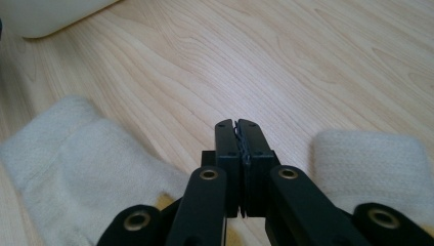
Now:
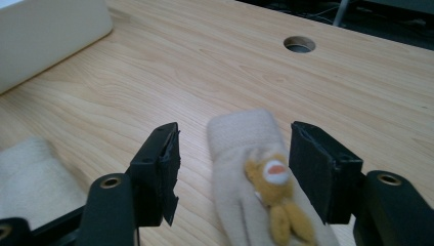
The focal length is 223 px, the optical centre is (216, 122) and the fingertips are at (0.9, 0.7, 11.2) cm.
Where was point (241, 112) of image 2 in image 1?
[376, 134]
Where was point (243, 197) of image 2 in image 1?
out of view
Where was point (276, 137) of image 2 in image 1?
[431, 196]
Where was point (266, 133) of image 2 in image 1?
[416, 185]
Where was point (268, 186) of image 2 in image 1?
out of view
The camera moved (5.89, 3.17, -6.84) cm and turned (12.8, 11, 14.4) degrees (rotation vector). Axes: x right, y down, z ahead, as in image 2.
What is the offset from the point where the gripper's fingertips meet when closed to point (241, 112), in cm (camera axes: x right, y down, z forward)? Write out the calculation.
Same point in image 1: (376, 134)
Lens distortion: small
Without the rotation = (376, 134) rotated by (-12.8, -11, -14.4) degrees = (325, 149)
Shift in x = 325 - 241 = 84 px
Pixels from centre = 325 - 216 = 109 px
Depth = (focal length * move right - pixels from centre * move ahead) / shift = (223 * 5.89 - 109 * (-6.84)) / 84 = (1313.47 - (-745.56)) / 84 = 2059.03 / 84 = 24.5 cm
Right of the camera = (x - centre x) * depth / focal length = (241 - 216) * 24.5 / 223 = 2.7 cm
Down from the camera = (y - centre y) * depth / focal length = (112 - 122) * 24.5 / 223 = -1.1 cm
Offset = (right, down, depth) - fingertips = (2.7, -1.1, 24.5) - (0.9, 0.7, 11.2) = (1.8, -1.8, 13.3) cm
Between the fingers? no
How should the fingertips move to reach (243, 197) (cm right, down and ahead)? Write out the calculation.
Same point in image 1: out of view, so can't triangulate
Estimated depth: about 18.2 cm
Right of the camera = (x - centre x) * depth / focal length = (243 - 216) * 18.2 / 223 = 2.2 cm
Down from the camera = (y - centre y) * depth / focal length = (197 - 122) * 18.2 / 223 = 6.1 cm
Offset = (right, down, depth) - fingertips = (2.2, 6.1, 18.2) - (0.9, 0.7, 11.2) = (1.3, 5.4, 7.0) cm
Between the fingers? no
